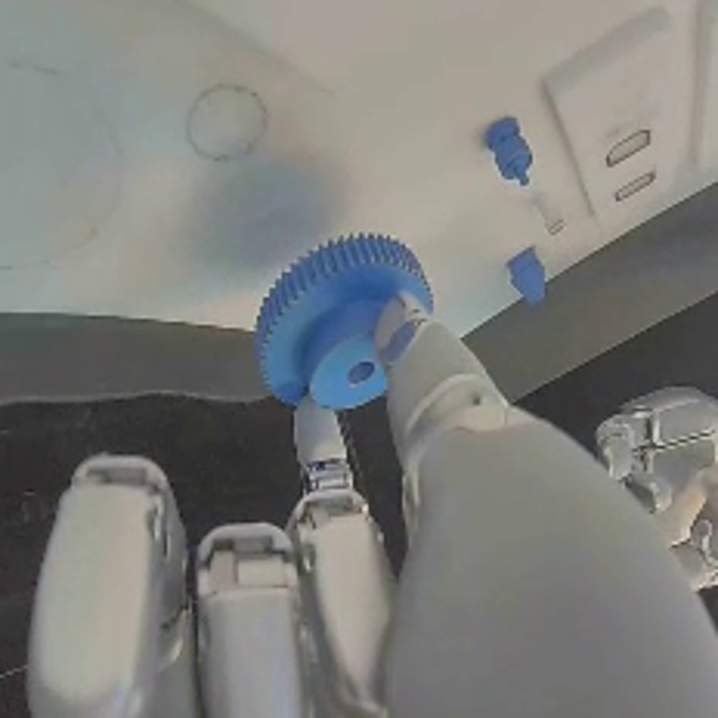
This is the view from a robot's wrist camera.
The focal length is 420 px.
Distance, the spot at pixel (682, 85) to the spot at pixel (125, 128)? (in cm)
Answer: 20.7 centimetres.
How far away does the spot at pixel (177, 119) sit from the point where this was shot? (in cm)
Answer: 11.2 centimetres.
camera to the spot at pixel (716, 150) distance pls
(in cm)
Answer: 18.0 centimetres.
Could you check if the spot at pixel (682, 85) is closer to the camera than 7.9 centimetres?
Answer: No.
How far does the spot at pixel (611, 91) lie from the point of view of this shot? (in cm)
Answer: 13.7 centimetres.
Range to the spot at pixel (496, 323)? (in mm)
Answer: 347 millimetres.
